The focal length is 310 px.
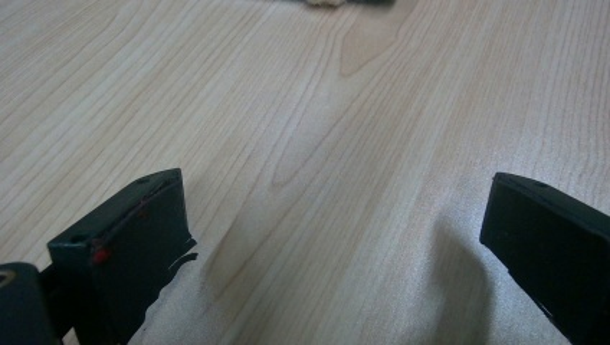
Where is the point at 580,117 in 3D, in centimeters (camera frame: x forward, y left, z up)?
(11.9, -10.6, 2.1)

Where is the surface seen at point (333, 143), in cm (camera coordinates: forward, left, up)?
(12.0, -1.1, 1.1)

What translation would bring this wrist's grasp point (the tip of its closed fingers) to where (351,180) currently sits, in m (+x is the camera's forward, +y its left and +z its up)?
(0.000, -0.007, 0.004)

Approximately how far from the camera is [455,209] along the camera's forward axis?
0.346 ft

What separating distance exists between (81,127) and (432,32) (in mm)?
163

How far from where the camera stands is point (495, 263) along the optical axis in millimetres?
96

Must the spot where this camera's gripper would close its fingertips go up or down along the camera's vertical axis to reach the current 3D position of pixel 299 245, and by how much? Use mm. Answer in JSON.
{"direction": "down", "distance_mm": 18}

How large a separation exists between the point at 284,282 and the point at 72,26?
6.91 inches

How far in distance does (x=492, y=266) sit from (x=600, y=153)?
0.204 ft

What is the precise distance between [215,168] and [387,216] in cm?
6.6

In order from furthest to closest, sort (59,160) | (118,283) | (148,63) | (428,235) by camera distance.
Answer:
(148,63) → (59,160) → (428,235) → (118,283)

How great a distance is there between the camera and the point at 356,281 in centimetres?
9.7

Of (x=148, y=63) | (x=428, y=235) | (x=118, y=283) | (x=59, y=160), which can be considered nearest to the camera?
(x=118, y=283)

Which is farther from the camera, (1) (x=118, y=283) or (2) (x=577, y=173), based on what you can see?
(2) (x=577, y=173)

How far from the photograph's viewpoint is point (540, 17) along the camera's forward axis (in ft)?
0.47

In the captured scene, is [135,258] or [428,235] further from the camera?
[428,235]

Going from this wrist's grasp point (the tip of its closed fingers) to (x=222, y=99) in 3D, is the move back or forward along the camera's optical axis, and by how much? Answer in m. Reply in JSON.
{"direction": "forward", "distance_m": 0.022}

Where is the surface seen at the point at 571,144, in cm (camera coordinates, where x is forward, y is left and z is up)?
(11.4, -9.9, 1.0)

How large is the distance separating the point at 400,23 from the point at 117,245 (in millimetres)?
148

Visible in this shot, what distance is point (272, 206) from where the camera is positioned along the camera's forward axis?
0.11 m

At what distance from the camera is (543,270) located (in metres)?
0.07

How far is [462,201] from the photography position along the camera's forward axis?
0.11 metres

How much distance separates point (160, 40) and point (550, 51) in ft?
0.59

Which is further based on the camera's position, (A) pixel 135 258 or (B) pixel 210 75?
(B) pixel 210 75

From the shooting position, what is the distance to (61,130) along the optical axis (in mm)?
133

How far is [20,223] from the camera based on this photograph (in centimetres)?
11.4

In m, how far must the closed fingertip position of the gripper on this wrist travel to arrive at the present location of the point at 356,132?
0.03
